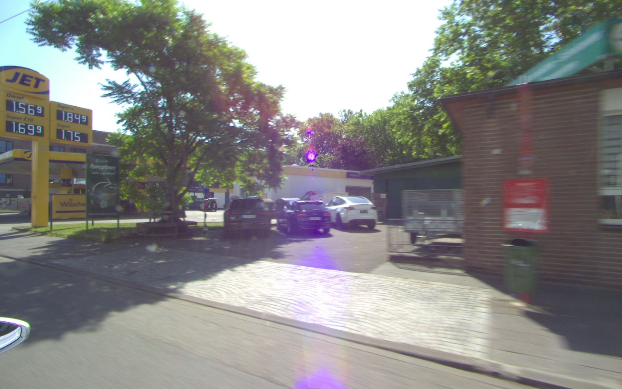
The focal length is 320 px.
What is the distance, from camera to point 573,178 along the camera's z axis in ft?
18.2

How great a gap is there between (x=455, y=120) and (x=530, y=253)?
4050 millimetres

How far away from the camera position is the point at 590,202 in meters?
5.39

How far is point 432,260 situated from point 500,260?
1.36 metres

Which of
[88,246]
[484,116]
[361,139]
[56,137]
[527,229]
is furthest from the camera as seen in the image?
[361,139]

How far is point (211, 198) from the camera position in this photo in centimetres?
4913

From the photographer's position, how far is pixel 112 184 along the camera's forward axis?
13.8 metres

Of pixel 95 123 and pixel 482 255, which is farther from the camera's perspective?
pixel 95 123

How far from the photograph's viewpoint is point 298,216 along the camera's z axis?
1311cm

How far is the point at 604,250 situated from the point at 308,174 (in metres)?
25.5

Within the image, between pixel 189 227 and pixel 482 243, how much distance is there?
12644 millimetres

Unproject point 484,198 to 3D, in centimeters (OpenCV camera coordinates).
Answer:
(338, -4, 620)

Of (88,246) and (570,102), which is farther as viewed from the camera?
(88,246)

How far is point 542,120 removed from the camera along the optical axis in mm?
5739

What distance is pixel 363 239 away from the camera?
12.0 metres

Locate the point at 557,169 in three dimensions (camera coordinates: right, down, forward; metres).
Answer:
(4.36, -0.52, 5.63)

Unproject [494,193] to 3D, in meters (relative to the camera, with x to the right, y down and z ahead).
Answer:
(3.53, -0.12, 6.12)

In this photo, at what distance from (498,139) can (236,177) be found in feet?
48.0

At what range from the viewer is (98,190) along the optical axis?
44.2ft

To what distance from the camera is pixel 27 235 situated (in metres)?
13.7

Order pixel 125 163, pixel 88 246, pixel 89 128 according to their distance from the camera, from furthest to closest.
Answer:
pixel 89 128
pixel 125 163
pixel 88 246

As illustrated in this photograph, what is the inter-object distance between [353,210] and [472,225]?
8.93 metres

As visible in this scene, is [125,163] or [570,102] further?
[125,163]
